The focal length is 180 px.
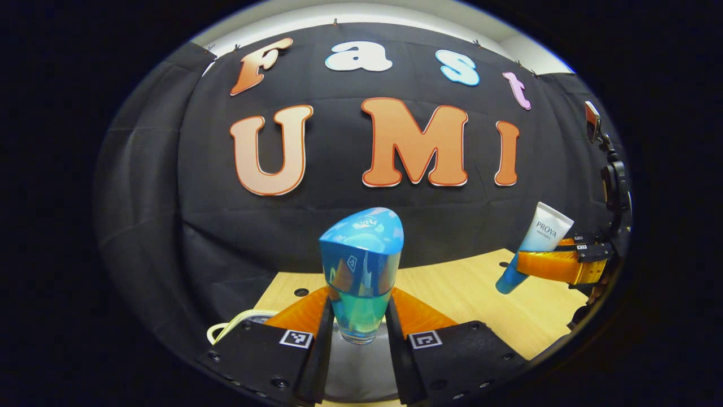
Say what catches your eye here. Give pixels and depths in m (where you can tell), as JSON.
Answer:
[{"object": "blue skin care bottle", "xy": [361, 265], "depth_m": 0.076}, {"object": "tube", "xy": [539, 240]}]

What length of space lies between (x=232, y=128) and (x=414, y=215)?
2.578 feet

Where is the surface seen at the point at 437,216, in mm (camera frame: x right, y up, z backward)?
(288, -39, -641)

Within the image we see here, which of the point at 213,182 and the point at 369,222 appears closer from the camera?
the point at 369,222

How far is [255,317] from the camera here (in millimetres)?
353

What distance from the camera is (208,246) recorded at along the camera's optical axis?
0.584 m

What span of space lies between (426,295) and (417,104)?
29.50 inches

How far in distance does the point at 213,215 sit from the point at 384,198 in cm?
71.2

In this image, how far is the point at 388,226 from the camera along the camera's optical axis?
8.8cm

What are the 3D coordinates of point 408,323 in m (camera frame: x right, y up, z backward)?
(0.027, -0.074, -0.080)

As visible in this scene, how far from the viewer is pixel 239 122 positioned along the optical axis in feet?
1.601

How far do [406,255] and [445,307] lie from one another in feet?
0.960

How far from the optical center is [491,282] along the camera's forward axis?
512 millimetres

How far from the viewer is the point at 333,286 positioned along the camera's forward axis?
0.091 metres

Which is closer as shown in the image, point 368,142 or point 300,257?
point 368,142

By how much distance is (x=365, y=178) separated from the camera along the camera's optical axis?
0.575 m

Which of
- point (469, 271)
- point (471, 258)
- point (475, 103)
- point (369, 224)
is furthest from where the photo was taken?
point (471, 258)

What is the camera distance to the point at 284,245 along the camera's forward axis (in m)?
0.649
